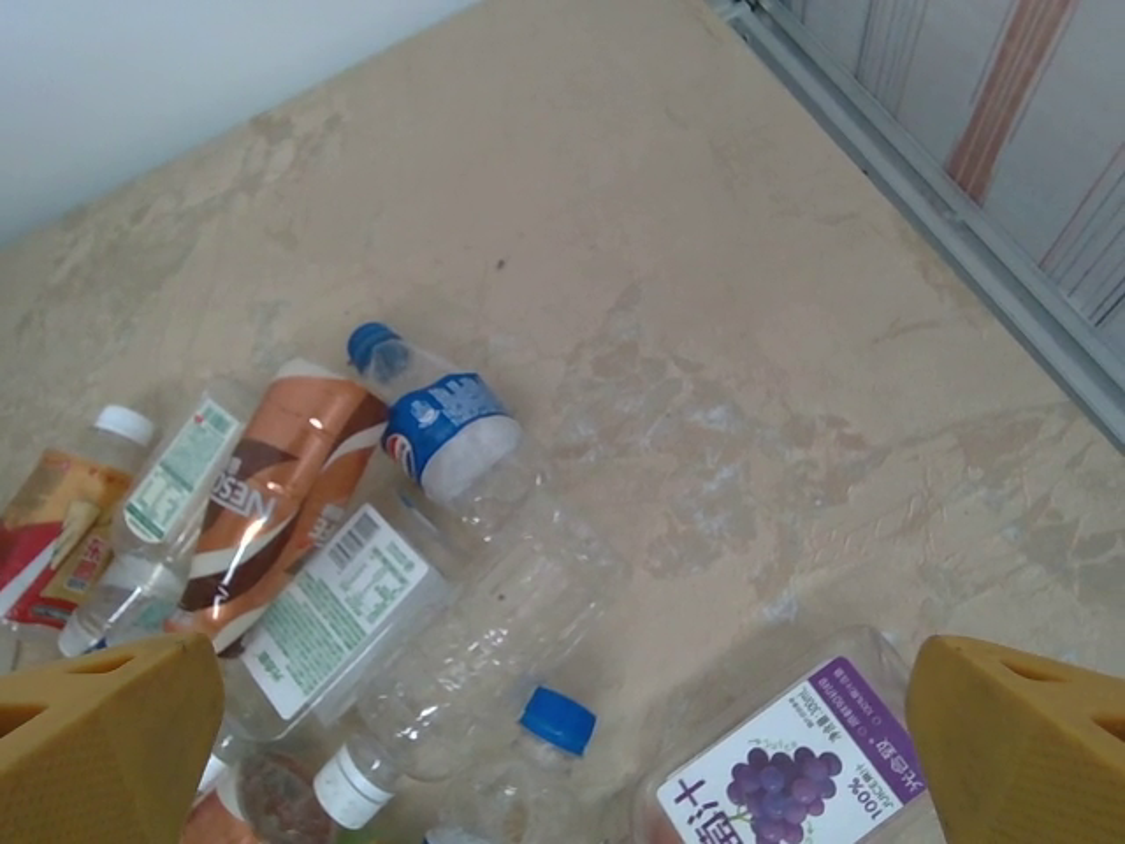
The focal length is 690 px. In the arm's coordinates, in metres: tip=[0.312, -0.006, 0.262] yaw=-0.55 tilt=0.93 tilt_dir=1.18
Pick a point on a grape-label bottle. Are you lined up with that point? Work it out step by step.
Grape-label bottle: at (809, 774)
Spot straight below the gripper: (682, 725)
Error right in the picture ≈ 0.048 m
Error up in the picture ≈ -0.020 m
Picture right, in the arm's axes = (cos(yaw), sin(yaw)) = (cos(-0.55), sin(-0.55)) = (0.853, -0.523)
Picture up, in the arm's axes = (-sin(yaw), cos(yaw)) = (0.523, 0.853)
Move = error right × picture right + error up × picture up = 0.048 × (0.853, -0.523) + (-0.020) × (0.523, 0.853) = (0.030, -0.042) m
Goal = tip + move = (0.312, -0.006) + (0.030, -0.042) = (0.342, -0.048) m
Length of the move = √(0.030² + (-0.042)²) = 0.052 m
Lined up (within 0.02 m)? 0.052 ≥ 0.02, so no
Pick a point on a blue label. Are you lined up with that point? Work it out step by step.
Blue label: at (464, 475)
Spot straight below the gripper: (682, 725)
Error right in the picture ≈ -0.095 m
Error up in the picture ≈ 0.111 m
Picture right, in the arm's axes = (cos(yaw), sin(yaw)) = (cos(-0.55), sin(-0.55)) = (0.853, -0.523)
Picture up, in the arm's axes = (-sin(yaw), cos(yaw)) = (0.523, 0.853)
Move = error right × picture right + error up × picture up = -0.095 × (0.853, -0.523) + 0.111 × (0.523, 0.853) = (-0.023, 0.144) m
Goal = tip + move = (0.312, -0.006) + (-0.023, 0.144) = (0.289, 0.138) m
Length of the move = √((-0.023)² + 0.144²) = 0.146 m
Lined up (within 0.02 m)? 0.146 ≥ 0.02, so no
